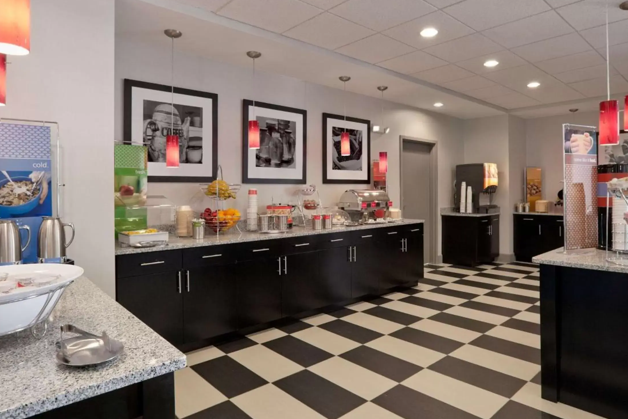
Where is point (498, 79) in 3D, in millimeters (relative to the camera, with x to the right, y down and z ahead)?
(2451, -1724, 5115)

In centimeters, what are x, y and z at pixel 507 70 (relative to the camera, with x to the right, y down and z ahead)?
(236, -170, 470)

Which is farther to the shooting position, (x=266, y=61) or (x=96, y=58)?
(x=266, y=61)

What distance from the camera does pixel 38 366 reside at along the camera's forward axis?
1.12 m

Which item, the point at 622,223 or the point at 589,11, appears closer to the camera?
the point at 622,223

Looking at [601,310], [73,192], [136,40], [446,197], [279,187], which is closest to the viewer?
[601,310]

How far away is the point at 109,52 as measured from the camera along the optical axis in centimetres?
284

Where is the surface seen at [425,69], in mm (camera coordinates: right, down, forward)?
(1359, -1703, 4761)

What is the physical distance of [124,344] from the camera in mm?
1235

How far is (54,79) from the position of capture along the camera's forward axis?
8.72ft

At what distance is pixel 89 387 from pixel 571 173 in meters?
3.07

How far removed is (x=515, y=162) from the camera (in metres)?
7.24

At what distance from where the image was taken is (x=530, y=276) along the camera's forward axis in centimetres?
598

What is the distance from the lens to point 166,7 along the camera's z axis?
3.02 meters

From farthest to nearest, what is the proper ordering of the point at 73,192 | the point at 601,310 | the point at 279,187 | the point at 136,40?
the point at 279,187, the point at 136,40, the point at 73,192, the point at 601,310

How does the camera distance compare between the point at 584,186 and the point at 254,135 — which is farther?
the point at 254,135

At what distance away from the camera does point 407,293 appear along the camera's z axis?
518 cm

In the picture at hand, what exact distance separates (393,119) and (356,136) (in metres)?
0.93

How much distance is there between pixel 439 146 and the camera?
23.3ft

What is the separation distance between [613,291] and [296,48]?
10.6 feet

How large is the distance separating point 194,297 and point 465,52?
11.7ft

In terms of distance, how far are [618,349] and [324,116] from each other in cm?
400

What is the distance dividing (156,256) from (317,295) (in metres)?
1.71
